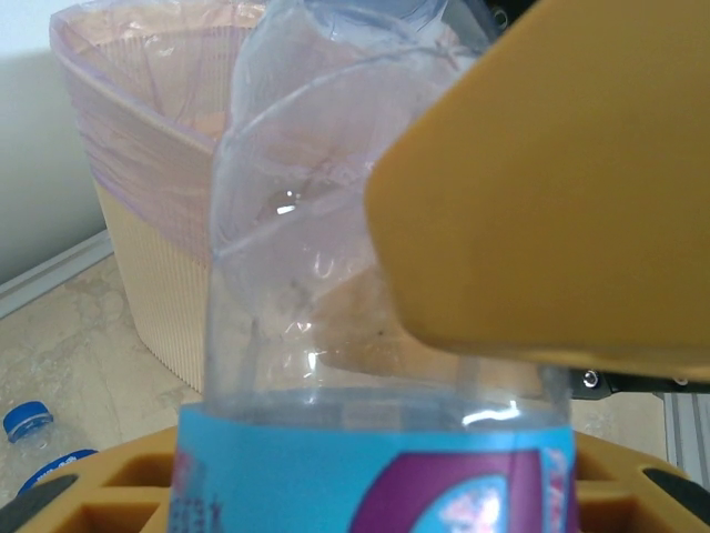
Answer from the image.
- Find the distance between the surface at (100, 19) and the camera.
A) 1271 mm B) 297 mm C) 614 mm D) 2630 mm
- B
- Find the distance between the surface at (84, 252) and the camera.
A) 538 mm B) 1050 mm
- A
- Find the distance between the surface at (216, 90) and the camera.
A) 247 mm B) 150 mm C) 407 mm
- C
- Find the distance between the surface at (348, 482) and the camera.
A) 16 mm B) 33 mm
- B
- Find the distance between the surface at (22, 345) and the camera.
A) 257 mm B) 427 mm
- B
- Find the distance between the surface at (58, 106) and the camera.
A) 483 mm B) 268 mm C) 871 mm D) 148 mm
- A
